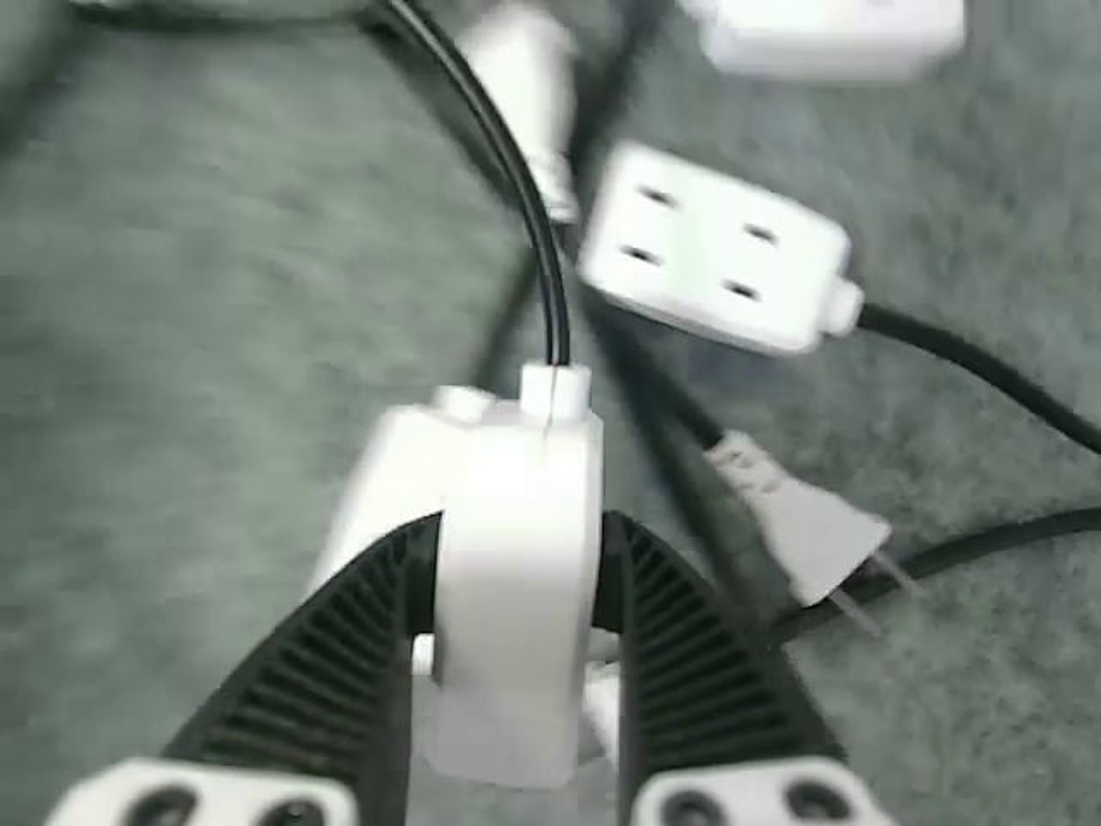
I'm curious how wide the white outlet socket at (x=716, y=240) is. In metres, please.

It's about 0.032 m across.

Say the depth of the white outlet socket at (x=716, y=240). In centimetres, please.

Maybe 15.9 cm.

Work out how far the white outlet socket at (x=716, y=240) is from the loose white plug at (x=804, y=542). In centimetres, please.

Looks like 6.8 cm.

